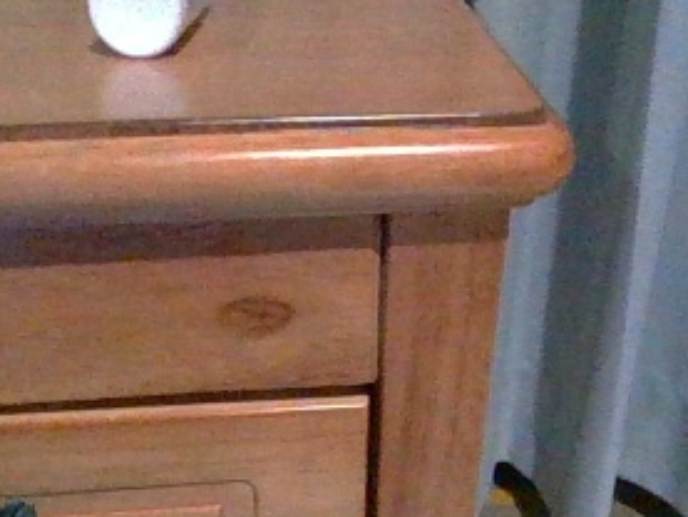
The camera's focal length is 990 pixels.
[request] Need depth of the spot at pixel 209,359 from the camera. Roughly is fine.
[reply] 33 cm
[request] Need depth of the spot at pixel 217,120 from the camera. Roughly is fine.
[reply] 28 cm
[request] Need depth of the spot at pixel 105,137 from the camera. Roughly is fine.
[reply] 28 cm
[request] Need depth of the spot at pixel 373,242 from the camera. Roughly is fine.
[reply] 31 cm
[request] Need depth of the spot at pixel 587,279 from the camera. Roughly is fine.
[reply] 74 cm
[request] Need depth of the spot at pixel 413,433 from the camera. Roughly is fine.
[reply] 34 cm
